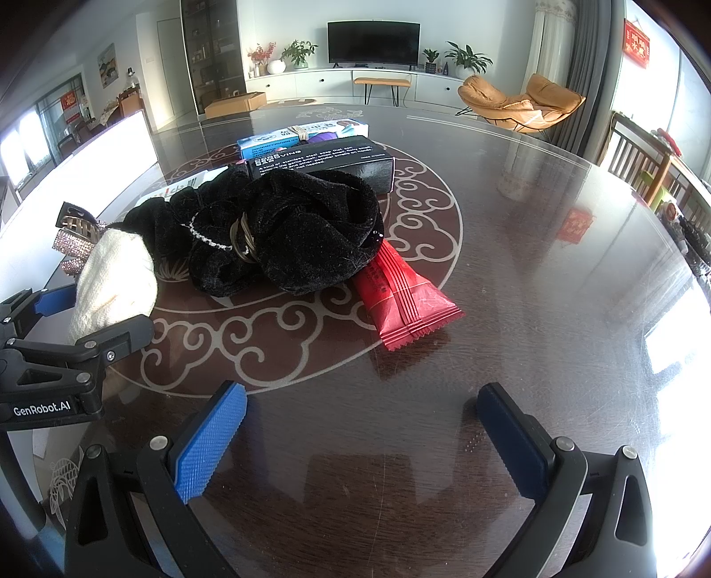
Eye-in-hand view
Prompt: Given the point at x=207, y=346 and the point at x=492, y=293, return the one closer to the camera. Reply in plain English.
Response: The closer one is the point at x=207, y=346.

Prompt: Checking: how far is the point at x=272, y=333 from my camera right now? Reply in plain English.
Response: The camera is 135 mm from the point at x=272, y=333.

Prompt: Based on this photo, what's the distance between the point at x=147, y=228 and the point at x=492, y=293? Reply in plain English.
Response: Close to 237 mm.

